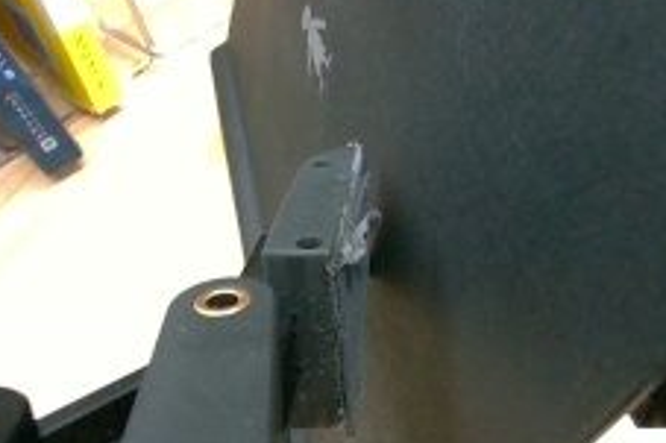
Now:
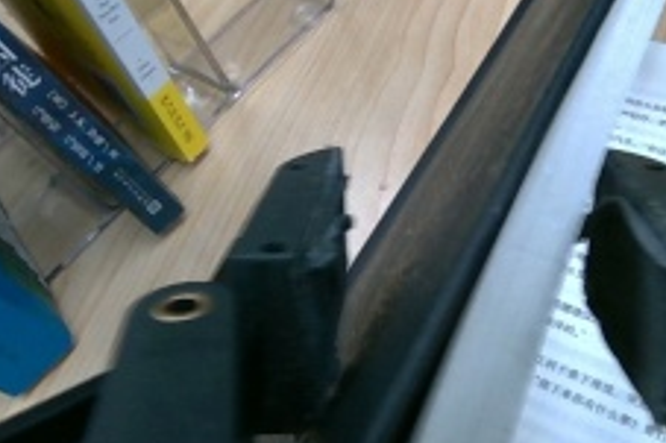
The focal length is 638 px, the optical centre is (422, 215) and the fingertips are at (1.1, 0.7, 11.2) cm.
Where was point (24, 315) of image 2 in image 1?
out of view
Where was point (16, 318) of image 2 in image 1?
out of view
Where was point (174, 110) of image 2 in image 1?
[88, 53]
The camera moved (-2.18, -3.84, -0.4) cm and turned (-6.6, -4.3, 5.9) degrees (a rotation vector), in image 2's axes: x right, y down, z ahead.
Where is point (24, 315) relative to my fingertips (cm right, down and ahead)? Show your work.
In image 1: out of view, so can't triangulate
Depth by eye ≈ 21.9 cm
Right of the camera ≈ -13.8 cm
Down from the camera ≈ 3.5 cm
From the fingertips = (right, down, depth) - fingertips = (-13.8, 3.5, 21.9) - (1.1, 0.7, 11.2) = (-14.9, 2.8, 10.7) cm
Between the fingers? no
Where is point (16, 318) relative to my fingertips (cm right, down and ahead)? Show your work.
In image 1: out of view, so can't triangulate
Depth by eye ≈ 21.7 cm
Right of the camera ≈ -14.0 cm
Down from the camera ≈ 3.5 cm
From the fingertips = (right, down, depth) - fingertips = (-14.0, 3.5, 21.7) - (1.1, 0.7, 11.2) = (-15.1, 2.8, 10.5) cm
Between the fingers? no
